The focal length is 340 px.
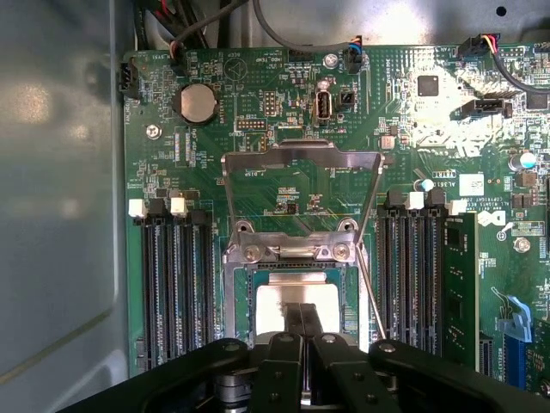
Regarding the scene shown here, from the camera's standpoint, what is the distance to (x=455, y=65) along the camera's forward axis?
17.9 cm

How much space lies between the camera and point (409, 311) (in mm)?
177

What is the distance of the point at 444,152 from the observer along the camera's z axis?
0.587ft

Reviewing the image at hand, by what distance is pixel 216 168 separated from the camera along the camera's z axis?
0.180 m

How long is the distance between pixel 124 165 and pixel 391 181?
143 millimetres

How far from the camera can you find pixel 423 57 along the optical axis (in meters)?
0.179

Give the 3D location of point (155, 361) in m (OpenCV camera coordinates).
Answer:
(-0.064, 0.081, 0.180)

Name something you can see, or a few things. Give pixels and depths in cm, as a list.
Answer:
- green motherboard [259,86]: 17.9 cm
- cpu [273,311]: 17.2 cm

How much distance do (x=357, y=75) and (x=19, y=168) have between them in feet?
0.514

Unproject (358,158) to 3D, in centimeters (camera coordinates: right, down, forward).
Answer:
(3.2, -1.9, 12.7)

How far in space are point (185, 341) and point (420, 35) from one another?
215mm

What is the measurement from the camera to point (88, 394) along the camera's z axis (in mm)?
152

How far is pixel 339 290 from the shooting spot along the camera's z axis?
0.571ft

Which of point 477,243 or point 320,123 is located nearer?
point 477,243

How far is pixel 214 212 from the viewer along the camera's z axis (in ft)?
0.592

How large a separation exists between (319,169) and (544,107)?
0.408 feet

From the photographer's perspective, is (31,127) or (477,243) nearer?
(31,127)

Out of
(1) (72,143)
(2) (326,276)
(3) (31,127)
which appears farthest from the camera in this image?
(2) (326,276)
